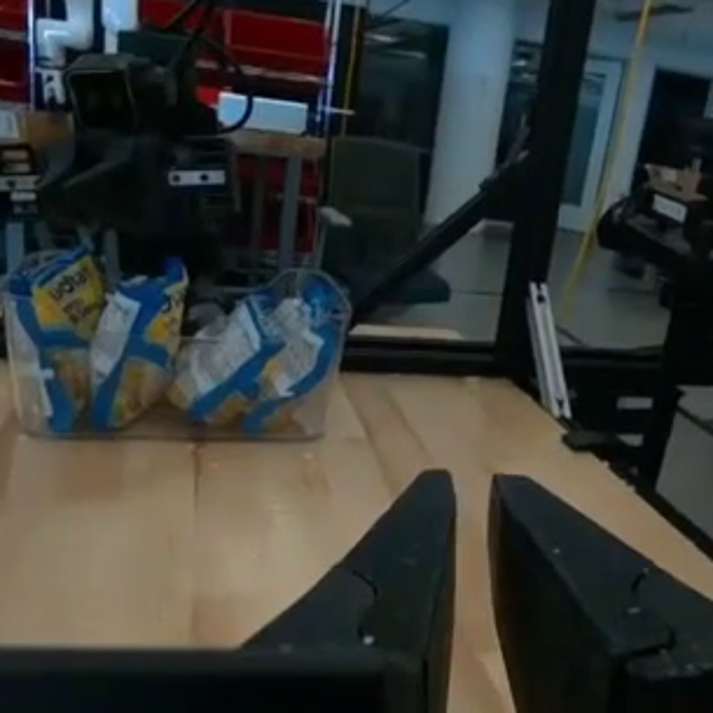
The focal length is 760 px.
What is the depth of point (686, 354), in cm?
91.4
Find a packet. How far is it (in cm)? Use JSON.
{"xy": [136, 340], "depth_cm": 54.5}
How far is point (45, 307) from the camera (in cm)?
55.3
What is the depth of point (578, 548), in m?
0.079
